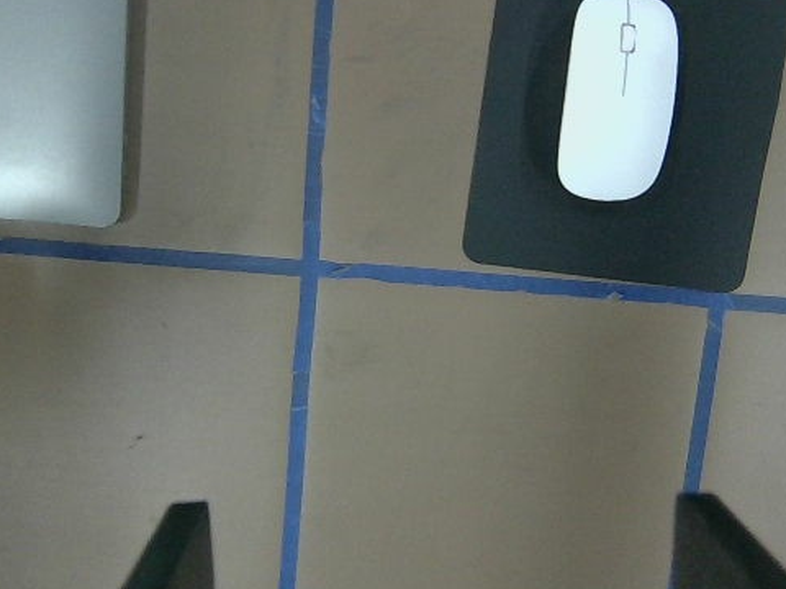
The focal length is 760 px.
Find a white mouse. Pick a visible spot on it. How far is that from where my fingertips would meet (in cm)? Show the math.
Where the fingertips would meet: pixel (437, 514), depth ≈ 16.0 cm
White mouse: pixel (619, 92), depth ≈ 40.1 cm
Ahead = object depth - fingertip depth = 40.1 - 16.0 = 24.1 cm
Right of the fingertips ≈ 11.4 cm
Down from the fingertips ≈ -13.6 cm
Total distance = sqrt(ahead^2 + right^2 + down^2) = sqrt(24.1^2 + 11.4^2 + (-13.6)^2) = 29.9 cm
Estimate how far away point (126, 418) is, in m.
0.449
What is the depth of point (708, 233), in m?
0.437
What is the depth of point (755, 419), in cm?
45.3
